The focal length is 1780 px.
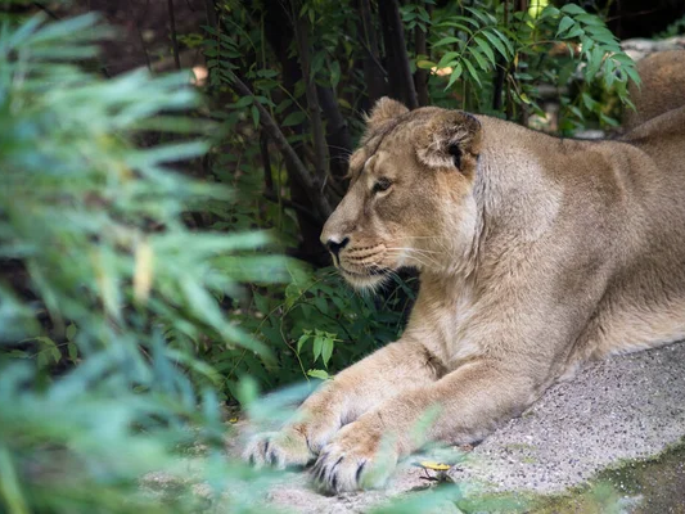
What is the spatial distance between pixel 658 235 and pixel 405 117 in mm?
1232

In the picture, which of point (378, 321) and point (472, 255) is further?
point (378, 321)

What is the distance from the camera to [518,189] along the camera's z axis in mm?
7353

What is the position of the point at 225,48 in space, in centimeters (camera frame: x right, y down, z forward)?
(-59, -106, 904)

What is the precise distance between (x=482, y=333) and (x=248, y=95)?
2.07m

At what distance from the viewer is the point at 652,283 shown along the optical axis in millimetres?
7914

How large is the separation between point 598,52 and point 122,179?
5158 mm

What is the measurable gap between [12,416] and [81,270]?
0.34 meters

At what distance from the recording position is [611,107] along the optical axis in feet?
41.5

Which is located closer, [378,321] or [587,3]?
[378,321]

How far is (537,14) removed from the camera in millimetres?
9481

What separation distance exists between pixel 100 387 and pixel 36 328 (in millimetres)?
178

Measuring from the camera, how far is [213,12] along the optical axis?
8776mm

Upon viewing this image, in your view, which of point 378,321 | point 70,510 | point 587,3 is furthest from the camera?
point 587,3

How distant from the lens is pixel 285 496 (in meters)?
5.81

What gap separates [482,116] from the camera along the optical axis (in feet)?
25.8

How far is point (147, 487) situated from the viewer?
18.7ft

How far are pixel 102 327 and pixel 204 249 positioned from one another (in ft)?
0.75

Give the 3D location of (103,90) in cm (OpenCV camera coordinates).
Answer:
(-40, -28, 295)

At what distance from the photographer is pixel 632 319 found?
778cm

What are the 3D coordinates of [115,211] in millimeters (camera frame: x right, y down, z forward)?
(-497, -100, 3884)

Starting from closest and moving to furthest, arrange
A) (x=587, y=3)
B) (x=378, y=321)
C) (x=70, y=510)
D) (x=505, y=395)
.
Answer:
1. (x=70, y=510)
2. (x=505, y=395)
3. (x=378, y=321)
4. (x=587, y=3)

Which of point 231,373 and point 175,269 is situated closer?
point 175,269
